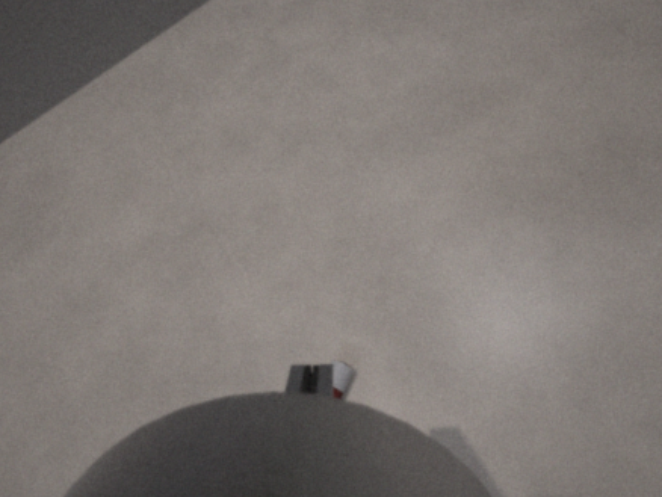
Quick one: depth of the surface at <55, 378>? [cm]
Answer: 33.3
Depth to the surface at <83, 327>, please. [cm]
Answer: 34.7
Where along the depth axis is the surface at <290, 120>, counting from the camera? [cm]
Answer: 39.3
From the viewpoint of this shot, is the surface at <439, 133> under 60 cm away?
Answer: yes
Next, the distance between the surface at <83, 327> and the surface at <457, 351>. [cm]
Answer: 26.1
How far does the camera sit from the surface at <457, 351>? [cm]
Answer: 27.4
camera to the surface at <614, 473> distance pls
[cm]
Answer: 22.9
